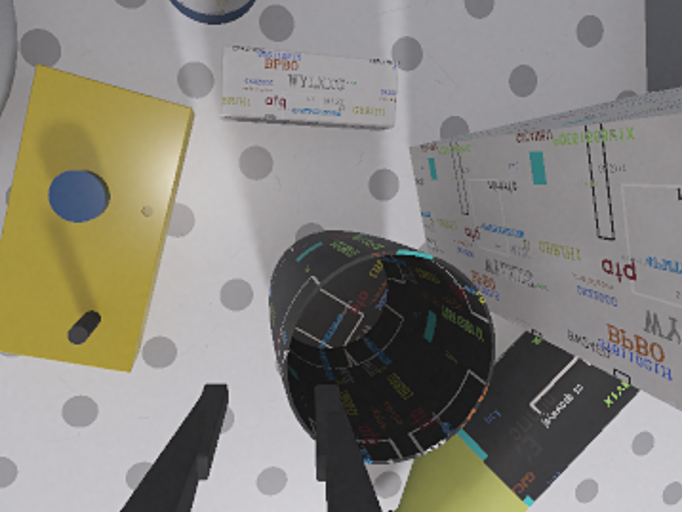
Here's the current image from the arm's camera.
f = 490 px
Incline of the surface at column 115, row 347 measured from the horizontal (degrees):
0
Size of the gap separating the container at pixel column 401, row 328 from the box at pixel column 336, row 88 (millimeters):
48
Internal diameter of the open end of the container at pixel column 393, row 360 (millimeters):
68
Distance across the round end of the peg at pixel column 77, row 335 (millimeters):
7
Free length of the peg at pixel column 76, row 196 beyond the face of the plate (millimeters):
9
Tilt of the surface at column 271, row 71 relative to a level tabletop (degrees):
0
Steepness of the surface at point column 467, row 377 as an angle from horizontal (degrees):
90
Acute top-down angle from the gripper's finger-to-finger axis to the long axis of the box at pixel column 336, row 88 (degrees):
1
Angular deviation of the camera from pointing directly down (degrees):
17
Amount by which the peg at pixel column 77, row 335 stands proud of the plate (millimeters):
21
